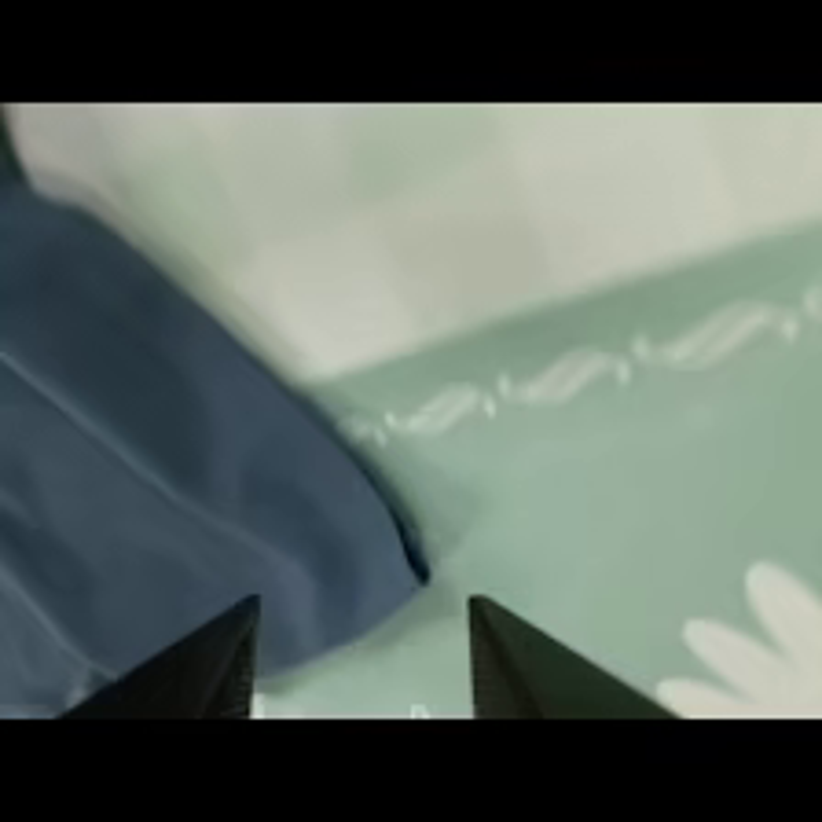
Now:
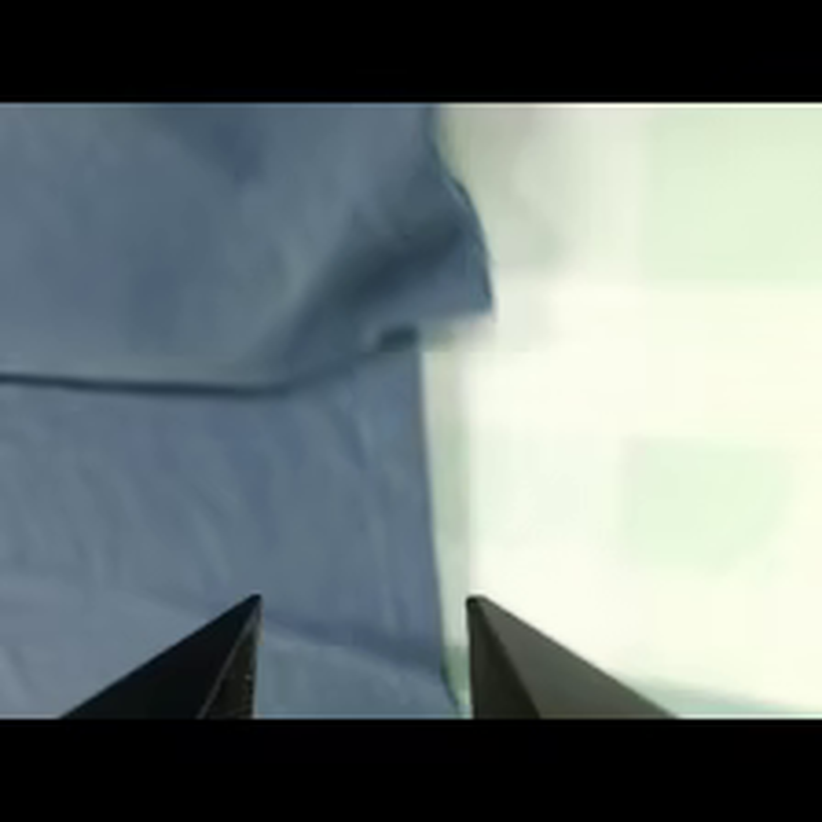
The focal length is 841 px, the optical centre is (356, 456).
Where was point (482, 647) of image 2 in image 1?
on the gripper
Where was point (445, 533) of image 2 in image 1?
[263, 287]
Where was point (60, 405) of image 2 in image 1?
out of view
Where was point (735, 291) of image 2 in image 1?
out of view
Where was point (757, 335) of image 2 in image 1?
out of view
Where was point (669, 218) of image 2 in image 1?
out of view
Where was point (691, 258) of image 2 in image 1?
out of view
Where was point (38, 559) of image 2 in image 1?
out of view
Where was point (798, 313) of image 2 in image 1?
out of view
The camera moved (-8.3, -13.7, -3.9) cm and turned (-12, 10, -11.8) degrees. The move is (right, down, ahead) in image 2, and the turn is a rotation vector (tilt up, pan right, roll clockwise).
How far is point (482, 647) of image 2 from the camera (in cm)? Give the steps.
Same point in image 1: it moves with the camera, so can't triangulate
Depth ≈ 17.9 cm
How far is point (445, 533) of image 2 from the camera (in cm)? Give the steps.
Same point in image 1: (263, 287)
Lens distortion: small
Corrected for the turn = (263, 287) rotated by (12, -10, 11.8) degrees = (159, 51)
Shift in y = 51 - 533 = -482 px
Pixels from centre = 51 - 456 = -405 px
Depth = (focal length × move down - pixels from centre × move ahead) / shift = (841 × (-13.7) - (-405) × (-3.9)) / (-482) = (-11521.7 - 1579.5) / (-482) = -13101.2 / (-482) = 27.2 cm
